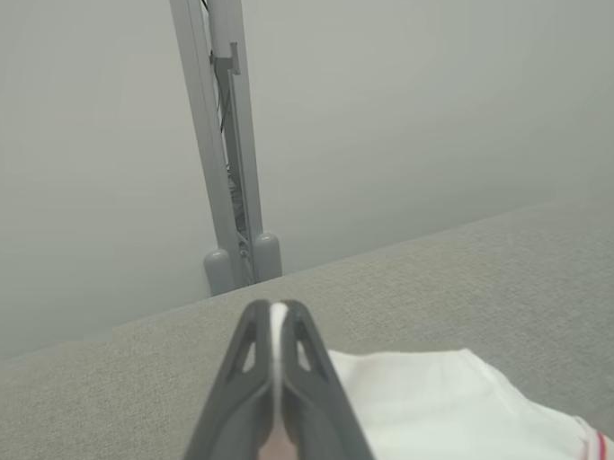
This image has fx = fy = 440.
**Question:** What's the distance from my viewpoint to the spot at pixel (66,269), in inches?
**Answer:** Around 21.8 inches

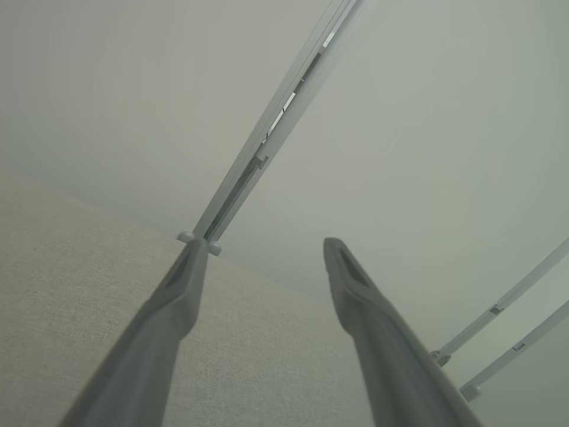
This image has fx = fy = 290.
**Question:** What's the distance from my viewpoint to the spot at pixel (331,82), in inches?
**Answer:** Around 25.0 inches

